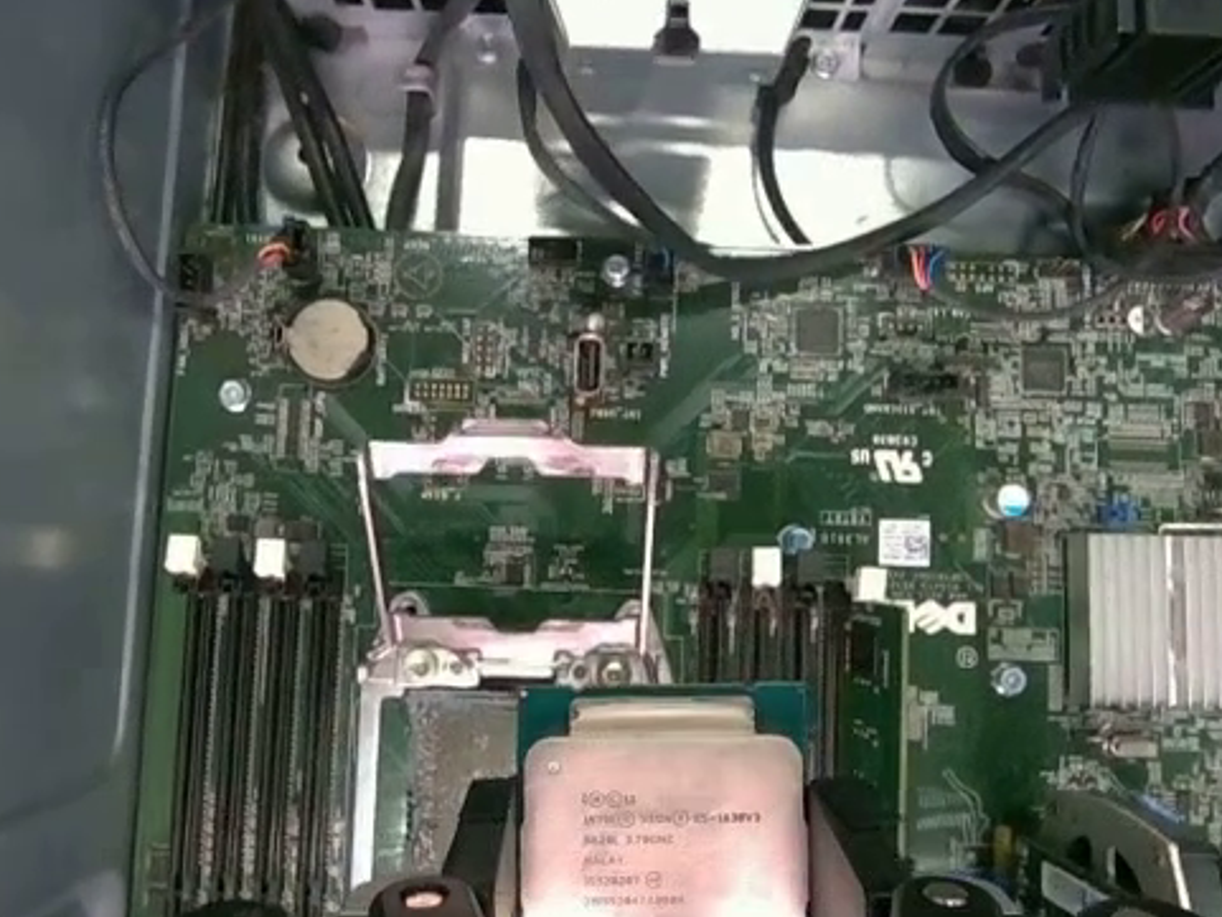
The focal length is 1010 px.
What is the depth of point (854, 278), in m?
0.259
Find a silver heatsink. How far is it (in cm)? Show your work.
Location: (1169, 615)
Opposite edges: (1168, 527), (1168, 709)
Apparent size = 709 - 527 = 182 px
True size: about 4.4 cm
Distance = focal length * true size / apparent size = 1010 * 4.4 / 182 = 24.4 cm
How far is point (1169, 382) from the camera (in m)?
0.257
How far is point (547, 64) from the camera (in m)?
0.192
